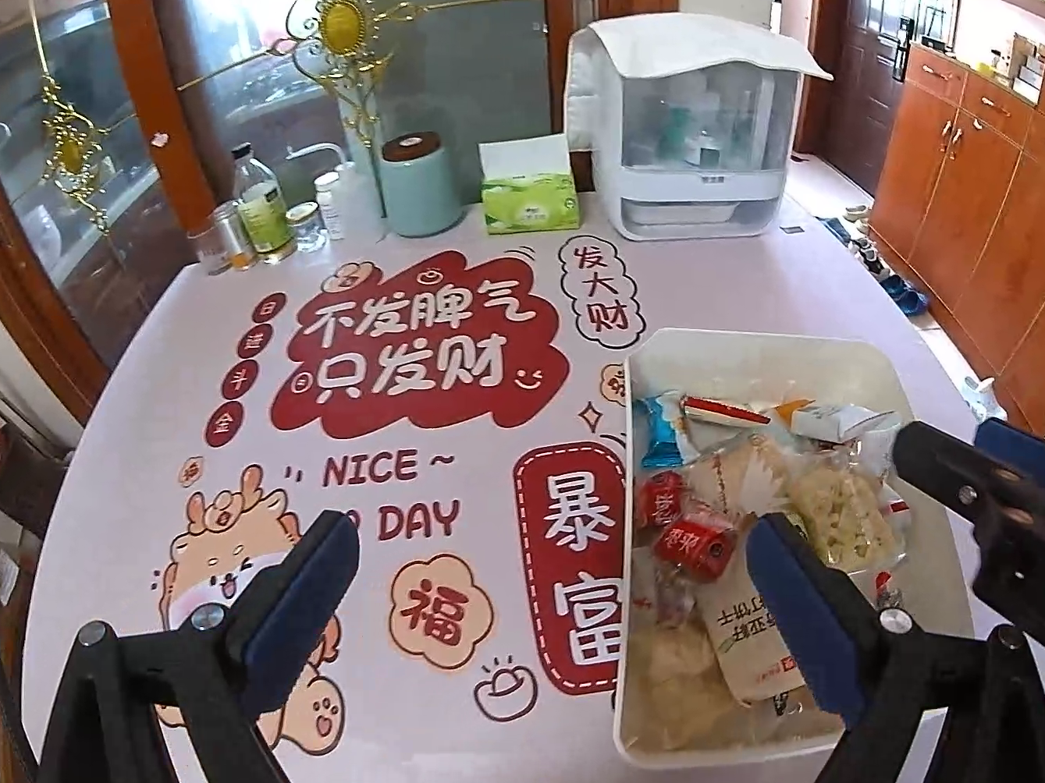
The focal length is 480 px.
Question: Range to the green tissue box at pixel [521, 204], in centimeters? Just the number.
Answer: 60.5

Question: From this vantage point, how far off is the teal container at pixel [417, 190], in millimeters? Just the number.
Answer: 598

